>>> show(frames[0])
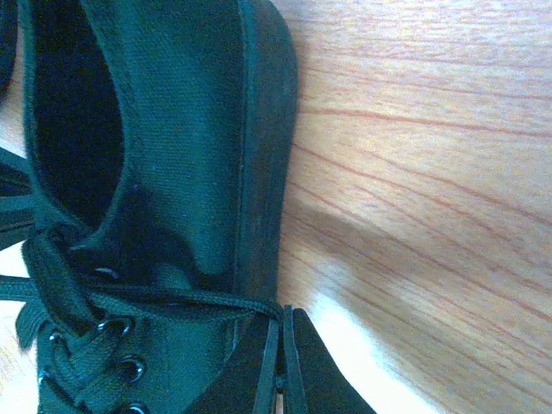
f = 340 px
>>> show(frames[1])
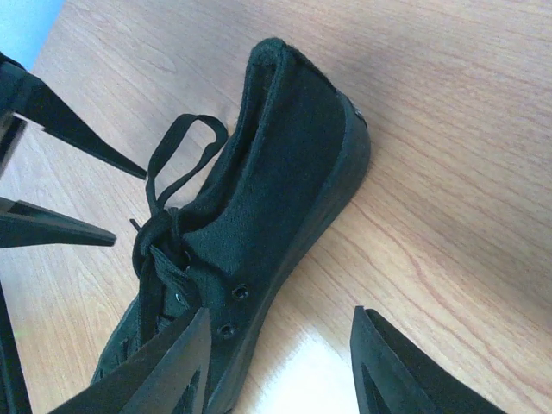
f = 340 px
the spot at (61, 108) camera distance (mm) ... 174
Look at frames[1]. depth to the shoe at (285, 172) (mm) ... 143
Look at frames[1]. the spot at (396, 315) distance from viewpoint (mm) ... 152
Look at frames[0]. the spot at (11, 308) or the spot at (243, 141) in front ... spot at (243, 141)
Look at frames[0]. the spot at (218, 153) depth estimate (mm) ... 91
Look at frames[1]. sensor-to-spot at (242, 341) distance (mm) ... 163
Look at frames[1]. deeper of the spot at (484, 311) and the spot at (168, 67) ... spot at (168, 67)
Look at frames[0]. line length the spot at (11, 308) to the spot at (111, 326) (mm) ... 206
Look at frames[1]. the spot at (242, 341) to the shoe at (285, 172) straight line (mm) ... 84
